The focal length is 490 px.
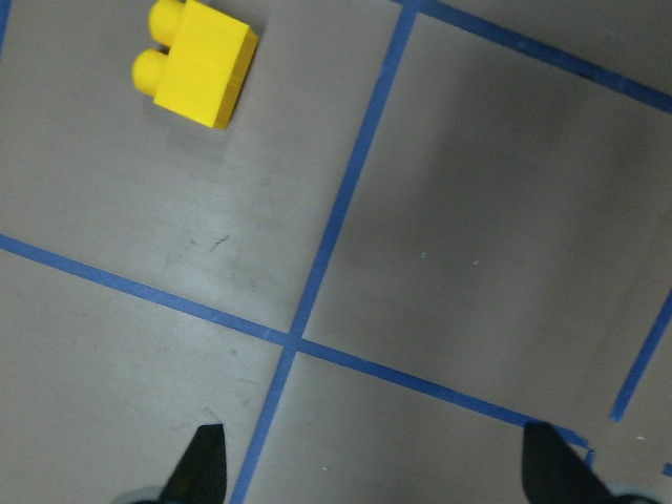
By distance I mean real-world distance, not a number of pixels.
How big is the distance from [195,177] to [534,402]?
0.289 metres

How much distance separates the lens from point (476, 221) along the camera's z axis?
1.081ft

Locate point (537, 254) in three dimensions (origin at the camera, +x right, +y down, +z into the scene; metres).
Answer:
(0.136, 0.000, 0.334)

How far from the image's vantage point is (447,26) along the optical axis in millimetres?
305

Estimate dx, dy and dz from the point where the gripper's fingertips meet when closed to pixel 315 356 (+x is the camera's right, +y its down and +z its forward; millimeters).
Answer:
(-29, 16, 190)

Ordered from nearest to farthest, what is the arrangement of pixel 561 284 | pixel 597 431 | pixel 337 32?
pixel 337 32 → pixel 561 284 → pixel 597 431

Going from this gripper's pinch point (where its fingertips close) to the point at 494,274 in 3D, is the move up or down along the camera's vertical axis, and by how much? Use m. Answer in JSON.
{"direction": "up", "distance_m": 0.043}

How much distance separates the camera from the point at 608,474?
0.369m

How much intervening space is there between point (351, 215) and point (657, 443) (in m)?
0.288

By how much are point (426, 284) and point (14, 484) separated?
34.9 centimetres

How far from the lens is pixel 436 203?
1.073 ft

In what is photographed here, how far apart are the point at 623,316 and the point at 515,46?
20.0 cm

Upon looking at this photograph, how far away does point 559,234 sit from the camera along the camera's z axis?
0.331 metres

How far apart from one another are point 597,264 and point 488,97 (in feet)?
0.451

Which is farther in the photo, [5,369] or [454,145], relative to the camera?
[5,369]

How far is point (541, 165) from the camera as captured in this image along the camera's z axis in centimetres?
32.2

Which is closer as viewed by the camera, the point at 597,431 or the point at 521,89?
the point at 521,89

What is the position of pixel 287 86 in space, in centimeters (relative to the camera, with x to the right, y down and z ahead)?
(-3.3, -10.7, 31.2)

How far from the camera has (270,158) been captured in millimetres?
321

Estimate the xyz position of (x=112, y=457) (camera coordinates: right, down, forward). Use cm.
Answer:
(-17.0, 15.3, 36.5)

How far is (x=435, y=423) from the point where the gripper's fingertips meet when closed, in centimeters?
22.0

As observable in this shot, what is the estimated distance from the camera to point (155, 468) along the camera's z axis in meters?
0.367

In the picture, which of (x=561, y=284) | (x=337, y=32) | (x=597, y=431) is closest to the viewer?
(x=337, y=32)

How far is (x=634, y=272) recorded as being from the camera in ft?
1.106

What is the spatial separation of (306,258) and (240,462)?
0.542 feet

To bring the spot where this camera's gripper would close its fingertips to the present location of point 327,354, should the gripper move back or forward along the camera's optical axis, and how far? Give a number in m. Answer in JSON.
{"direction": "forward", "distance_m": 0.189}

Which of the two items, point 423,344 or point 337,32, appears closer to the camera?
point 337,32
